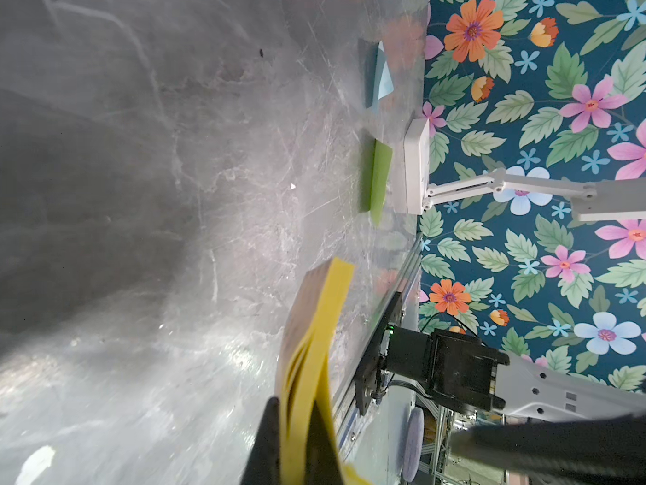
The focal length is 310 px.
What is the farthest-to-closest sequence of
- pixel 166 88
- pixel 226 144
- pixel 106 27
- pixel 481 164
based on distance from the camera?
pixel 481 164, pixel 226 144, pixel 166 88, pixel 106 27

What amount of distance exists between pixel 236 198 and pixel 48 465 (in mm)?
122

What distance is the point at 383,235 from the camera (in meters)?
0.434

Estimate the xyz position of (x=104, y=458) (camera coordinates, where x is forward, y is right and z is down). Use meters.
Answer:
(0.114, -0.084, 0.078)

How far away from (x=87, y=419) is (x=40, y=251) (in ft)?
0.199

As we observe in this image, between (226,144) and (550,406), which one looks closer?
(226,144)

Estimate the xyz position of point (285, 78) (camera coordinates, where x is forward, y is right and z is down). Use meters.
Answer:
(0.188, -0.024, -0.095)

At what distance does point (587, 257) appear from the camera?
61.5 cm

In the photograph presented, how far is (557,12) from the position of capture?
503mm

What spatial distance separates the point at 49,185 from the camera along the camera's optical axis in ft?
0.286

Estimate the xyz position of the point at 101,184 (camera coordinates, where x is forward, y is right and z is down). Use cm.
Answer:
(10.1, -7.7, -1.9)

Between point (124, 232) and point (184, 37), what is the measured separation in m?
0.079

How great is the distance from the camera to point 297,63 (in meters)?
0.198

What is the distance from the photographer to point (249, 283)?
0.181 metres

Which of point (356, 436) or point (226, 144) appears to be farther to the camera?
point (356, 436)

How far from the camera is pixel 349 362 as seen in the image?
36.5 centimetres

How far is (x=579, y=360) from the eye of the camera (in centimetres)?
68.8

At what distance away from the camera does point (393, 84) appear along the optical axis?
39.1 centimetres

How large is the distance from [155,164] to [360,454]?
0.469 meters

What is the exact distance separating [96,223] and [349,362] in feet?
1.037

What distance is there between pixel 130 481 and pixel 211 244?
9.9 centimetres

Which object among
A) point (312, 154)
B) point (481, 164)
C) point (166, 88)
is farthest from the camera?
point (481, 164)

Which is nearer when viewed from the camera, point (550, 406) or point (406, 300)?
point (550, 406)
